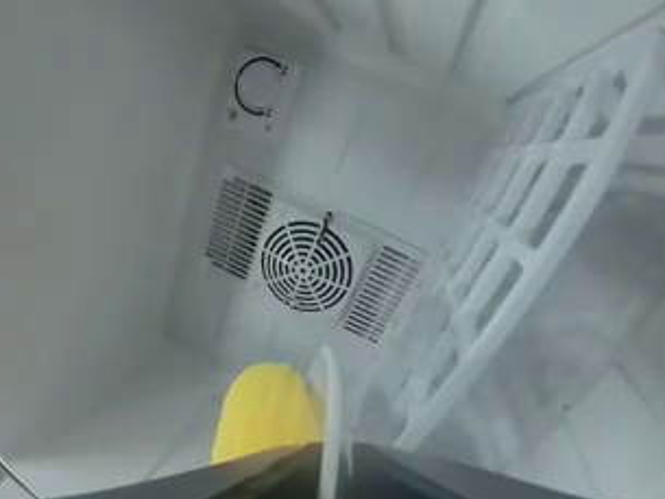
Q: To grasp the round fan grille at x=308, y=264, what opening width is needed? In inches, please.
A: 3.2 inches
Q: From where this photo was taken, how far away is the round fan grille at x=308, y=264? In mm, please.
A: 274 millimetres
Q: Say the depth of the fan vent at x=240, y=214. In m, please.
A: 0.275 metres
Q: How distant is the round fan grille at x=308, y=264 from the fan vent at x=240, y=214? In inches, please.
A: 2.9 inches
